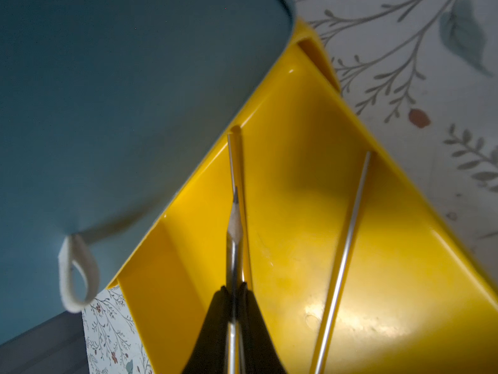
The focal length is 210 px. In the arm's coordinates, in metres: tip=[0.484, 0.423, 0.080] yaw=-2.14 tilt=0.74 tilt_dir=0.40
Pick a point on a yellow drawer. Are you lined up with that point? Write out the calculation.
Yellow drawer: pixel (385, 257)
Going straight down, the gripper lands at: (290, 257)
Offset right in the image ~ 0.051 m
Offset up in the image ~ 0.011 m
Image right, in the arm's axes = (cos(yaw), sin(yaw)) = (cos(-2.14), sin(-2.14)) = (-0.539, -0.842)
Image up, in the arm's axes = (-sin(yaw), cos(yaw)) = (0.842, -0.539)
Move = offset right * image right + offset up * image up = 0.051 * (-0.539, -0.842) + 0.011 * (0.842, -0.539) = (-0.018, -0.049) m
New position = tip + move = (0.484, 0.423) + (-0.018, -0.049) = (0.466, 0.374) m
Length of the move = sqrt((-0.018)**2 + (-0.049)**2) = 0.052 m
Lined up (within 0.02 m)? 0.052 >= 0.02, so no
